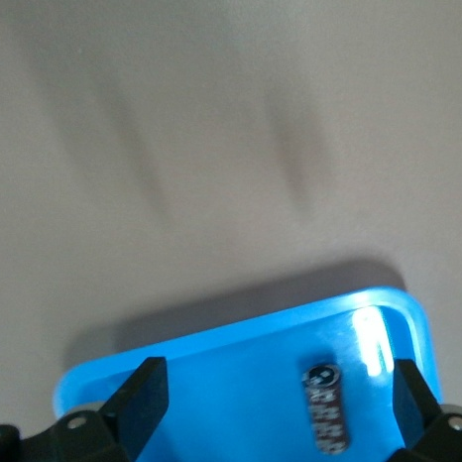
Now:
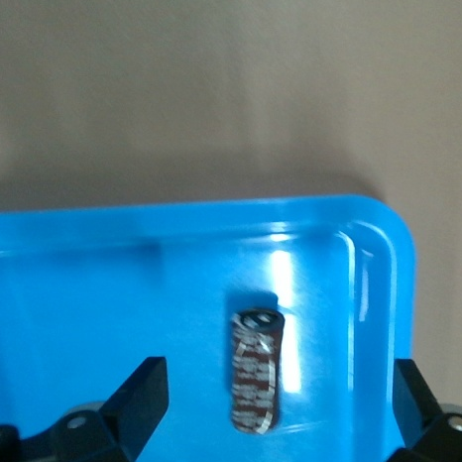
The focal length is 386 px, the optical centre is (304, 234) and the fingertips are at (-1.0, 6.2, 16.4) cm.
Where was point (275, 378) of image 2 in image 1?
[340, 416]
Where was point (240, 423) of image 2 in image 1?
[321, 449]
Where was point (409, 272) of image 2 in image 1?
[425, 331]
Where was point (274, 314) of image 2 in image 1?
[331, 369]
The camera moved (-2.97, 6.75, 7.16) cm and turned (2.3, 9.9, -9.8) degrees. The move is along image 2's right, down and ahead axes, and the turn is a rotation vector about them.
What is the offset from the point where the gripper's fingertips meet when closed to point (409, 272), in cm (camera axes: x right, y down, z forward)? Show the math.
Same point in image 1: (425, 331)
Lens distortion: small
With the camera's turn undone = (425, 331) rotated by (-2.3, -9.9, 9.8) degrees = (337, 357)
Parallax in y = 357 - 272 = 85 px
Pixels from centre = 357 - 234 = 123 px
Depth = (focal length × move down - pixels from centre × move ahead) / parallax = (386 × 6.75 - 123 × 7.16) / 85 = (2605.5 - 880.68) / 85 = 1724.82 / 85 = 20.3 cm
Right of the camera = (x - centre x) × depth / focal length = (409 - 304) × 20.3 / 386 = 5.5 cm
Down from the camera = (y - centre y) × depth / focal length = (272 - 234) × 20.3 / 386 = 2.0 cm
Offset = (right, down, depth) - fingertips = (5.5, 2.0, 20.3) - (-1.0, 6.2, 16.4) = (6.5, -4.2, 3.9) cm
Between the fingers? no
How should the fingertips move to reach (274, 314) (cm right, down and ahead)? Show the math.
Same point in image 1: (331, 369)
Lens distortion: small
With the camera's turn undone = (331, 369) rotated by (-2.3, -9.9, 9.8) degrees = (239, 385)
Parallax in y = 385 - 314 = 71 px
Pixels from centre = 385 - 234 = 151 px
Depth = (focal length × move down - pixels from centre × move ahead) / parallax = (386 × 6.75 - 151 × 7.16) / 71 = (2605.5 - 1081.16) / 71 = 1524.34 / 71 = 21.5 cm
Right of the camera = (x - centre x) × depth / focal length = (274 - 304) × 21.5 / 386 = -1.7 cm
Down from the camera = (y - centre y) × depth / focal length = (314 - 234) × 21.5 / 386 = 4.5 cm
Offset = (right, down, depth) - fingertips = (-1.7, 4.5, 21.5) - (-1.0, 6.2, 16.4) = (-0.7, -1.7, 5.1) cm
Between the fingers? no
